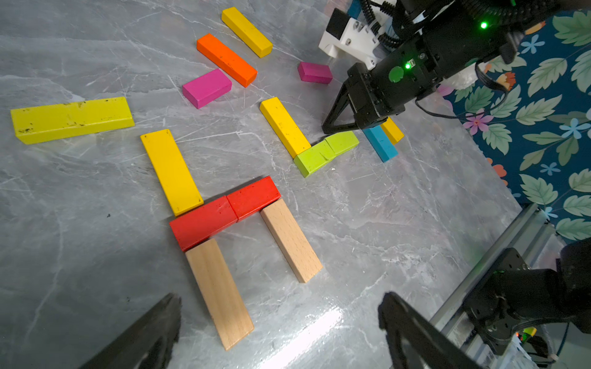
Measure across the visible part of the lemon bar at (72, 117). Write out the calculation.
True size ≈ 3.2 cm
Edges: (70, 103), (75, 136)
Size in the image = sqrt((75 - 70)^2 + (136 - 103)^2) = 33 px
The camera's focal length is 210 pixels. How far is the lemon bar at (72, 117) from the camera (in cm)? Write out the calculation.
Depth = focal length * true size / size in the image = 210 * 3.2 / 33 = 20.4 cm
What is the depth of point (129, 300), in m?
0.179
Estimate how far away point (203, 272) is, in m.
0.195
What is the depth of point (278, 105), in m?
0.306
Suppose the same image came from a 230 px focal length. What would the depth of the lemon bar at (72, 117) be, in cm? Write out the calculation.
Depth = focal length * true size / size in the image = 230 * 3.2 / 33 = 22.3 cm
